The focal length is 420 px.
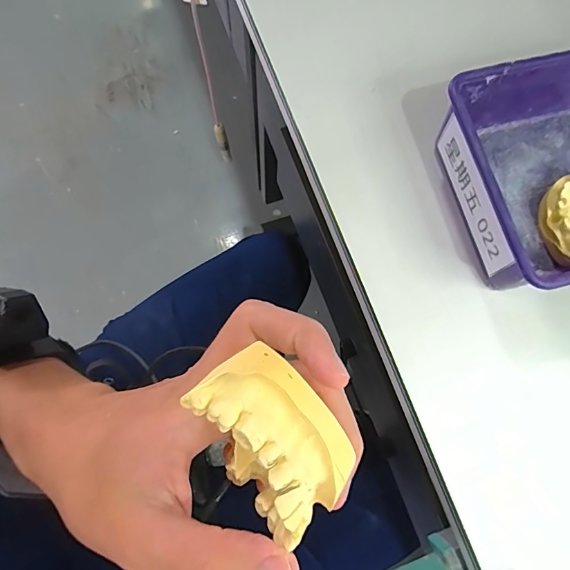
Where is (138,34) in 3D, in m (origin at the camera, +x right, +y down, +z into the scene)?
(-0.497, -0.849, 1.418)

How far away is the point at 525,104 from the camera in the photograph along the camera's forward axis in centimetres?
33.1

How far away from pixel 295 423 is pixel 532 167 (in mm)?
316

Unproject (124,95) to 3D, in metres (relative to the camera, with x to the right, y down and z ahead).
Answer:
(-0.505, -0.596, 1.311)

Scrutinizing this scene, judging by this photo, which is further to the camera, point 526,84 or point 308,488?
point 526,84

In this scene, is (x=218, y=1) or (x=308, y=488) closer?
(x=308, y=488)

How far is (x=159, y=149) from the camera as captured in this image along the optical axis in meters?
1.31

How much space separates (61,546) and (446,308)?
30.8 centimetres

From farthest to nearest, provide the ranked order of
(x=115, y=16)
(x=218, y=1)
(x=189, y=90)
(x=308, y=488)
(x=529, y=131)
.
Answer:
(x=115, y=16)
(x=189, y=90)
(x=218, y=1)
(x=529, y=131)
(x=308, y=488)

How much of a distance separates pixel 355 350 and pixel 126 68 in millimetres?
1344

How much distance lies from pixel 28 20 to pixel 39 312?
1.69m

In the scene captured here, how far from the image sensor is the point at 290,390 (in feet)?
0.46

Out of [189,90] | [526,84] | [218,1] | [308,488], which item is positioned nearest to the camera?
[308,488]

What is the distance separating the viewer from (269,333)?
0.503ft

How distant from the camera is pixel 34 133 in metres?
1.34

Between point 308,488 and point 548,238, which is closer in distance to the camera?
point 308,488

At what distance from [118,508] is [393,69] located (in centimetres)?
37.5

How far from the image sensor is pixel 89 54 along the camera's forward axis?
4.815 feet

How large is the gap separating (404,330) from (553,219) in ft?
0.45

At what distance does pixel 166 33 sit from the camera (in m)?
1.36

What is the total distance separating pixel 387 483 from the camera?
0.54 m

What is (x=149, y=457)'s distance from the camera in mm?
155

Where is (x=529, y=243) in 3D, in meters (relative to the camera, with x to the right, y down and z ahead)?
(0.190, -0.032, 0.324)
